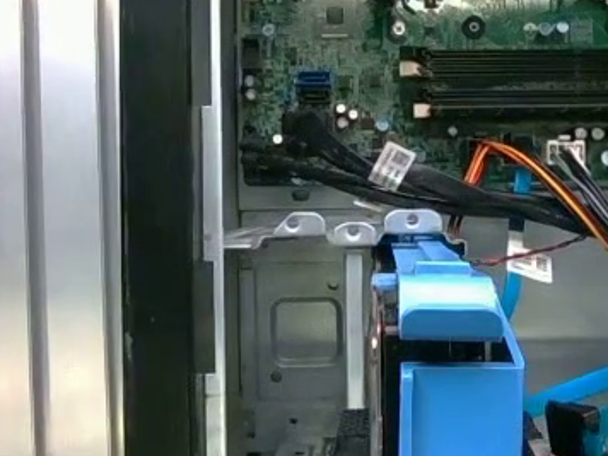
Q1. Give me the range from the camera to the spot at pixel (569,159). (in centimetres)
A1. 30 cm

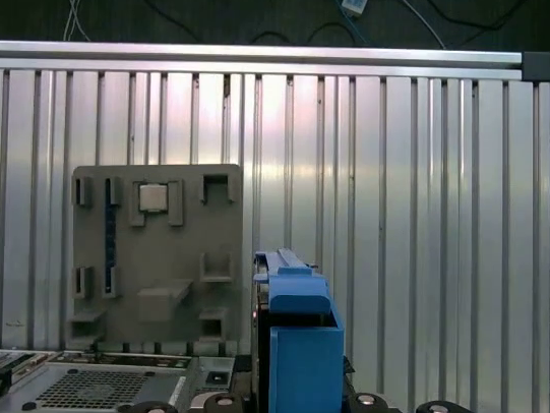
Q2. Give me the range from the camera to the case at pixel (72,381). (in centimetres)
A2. 39 cm

